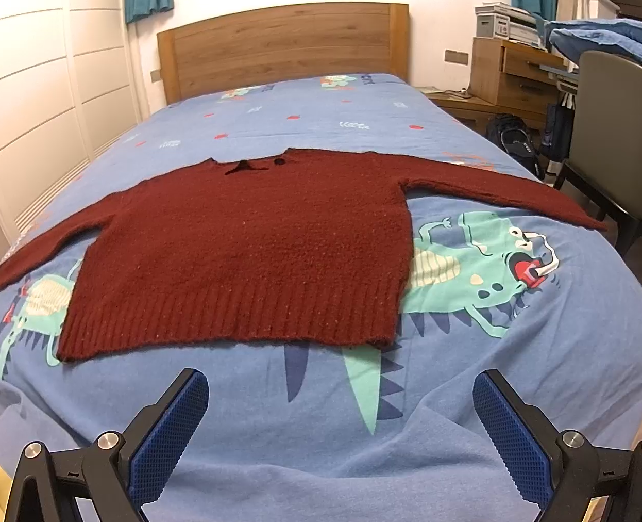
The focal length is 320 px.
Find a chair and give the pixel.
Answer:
[618, 142]

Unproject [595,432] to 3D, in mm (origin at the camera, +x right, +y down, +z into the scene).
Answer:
(265, 164, 187)

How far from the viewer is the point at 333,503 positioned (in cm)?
17.6

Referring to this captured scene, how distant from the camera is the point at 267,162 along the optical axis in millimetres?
580

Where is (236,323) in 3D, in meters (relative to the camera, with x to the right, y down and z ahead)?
(-0.084, 0.060, 0.302)

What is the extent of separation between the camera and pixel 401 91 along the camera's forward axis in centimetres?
131.5

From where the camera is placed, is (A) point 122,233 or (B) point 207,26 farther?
(B) point 207,26

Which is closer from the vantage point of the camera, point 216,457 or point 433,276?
point 216,457

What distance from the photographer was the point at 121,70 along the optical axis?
151.2cm

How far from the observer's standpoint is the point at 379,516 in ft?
0.537

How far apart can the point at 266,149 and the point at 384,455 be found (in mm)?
667

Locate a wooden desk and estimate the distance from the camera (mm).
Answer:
(509, 75), 1349 mm

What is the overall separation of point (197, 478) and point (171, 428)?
0.608ft

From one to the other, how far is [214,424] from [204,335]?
90 mm

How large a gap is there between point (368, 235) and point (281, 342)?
169 mm

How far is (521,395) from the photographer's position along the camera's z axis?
0.225m

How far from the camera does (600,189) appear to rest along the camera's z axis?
67.0 cm

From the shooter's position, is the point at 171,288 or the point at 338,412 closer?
the point at 338,412

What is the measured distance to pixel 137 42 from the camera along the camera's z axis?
1.533 m
